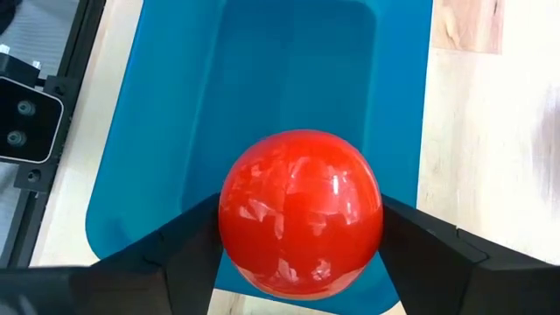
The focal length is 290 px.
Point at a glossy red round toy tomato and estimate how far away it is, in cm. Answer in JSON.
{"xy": [302, 211], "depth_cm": 8.0}
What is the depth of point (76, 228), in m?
0.18
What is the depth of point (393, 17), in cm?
17.3
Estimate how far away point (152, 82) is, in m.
0.15
